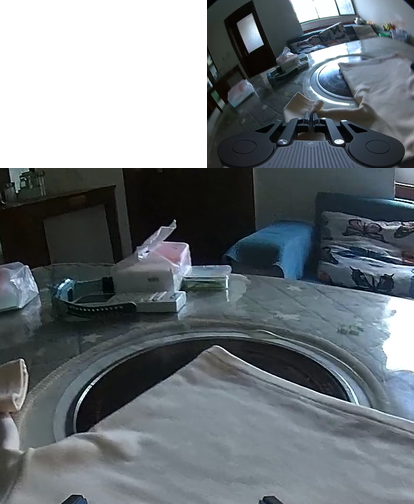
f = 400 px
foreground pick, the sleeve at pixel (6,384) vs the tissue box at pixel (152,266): the sleeve
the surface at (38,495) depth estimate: 21 cm
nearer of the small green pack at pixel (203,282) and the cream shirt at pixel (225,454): the cream shirt
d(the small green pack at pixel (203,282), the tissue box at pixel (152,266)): 8 cm
